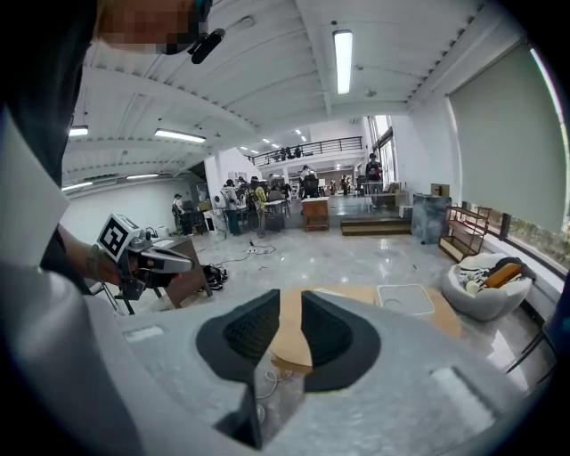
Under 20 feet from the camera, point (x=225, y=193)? Yep
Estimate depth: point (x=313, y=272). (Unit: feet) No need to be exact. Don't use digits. Six feet
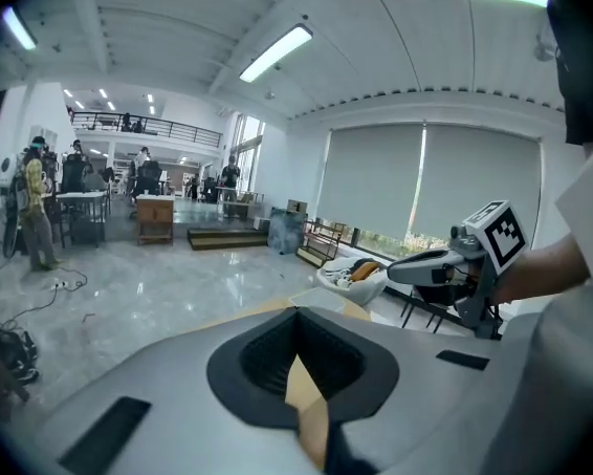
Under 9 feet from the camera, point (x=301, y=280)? Yep
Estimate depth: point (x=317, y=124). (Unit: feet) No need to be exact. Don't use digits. Nine feet
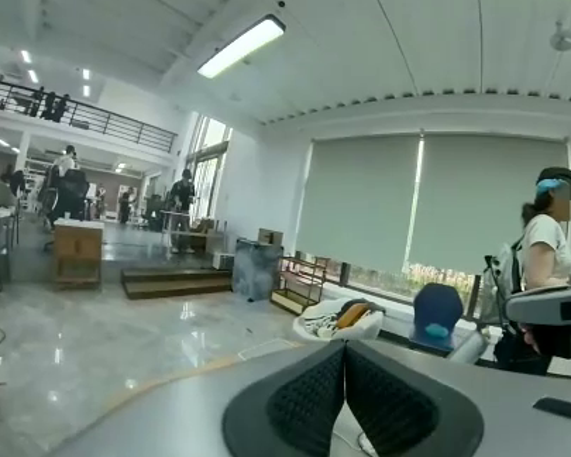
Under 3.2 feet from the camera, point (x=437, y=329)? Nope
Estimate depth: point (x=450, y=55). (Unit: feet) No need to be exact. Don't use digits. Four feet
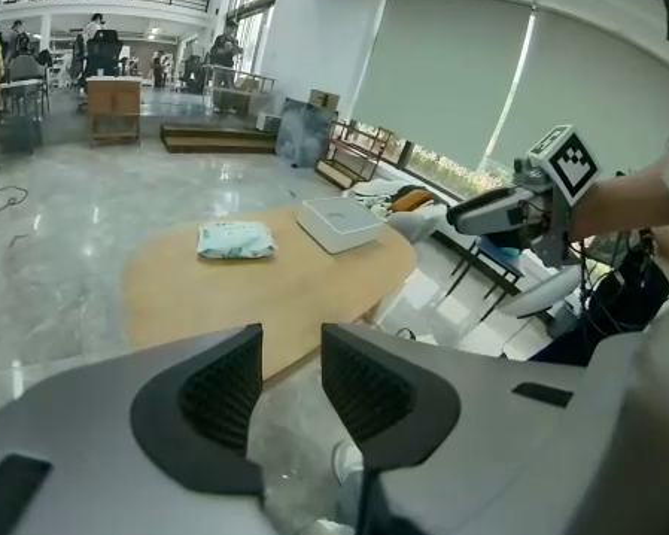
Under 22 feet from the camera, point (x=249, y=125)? Yep
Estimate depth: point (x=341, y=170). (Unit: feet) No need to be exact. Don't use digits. Nine feet
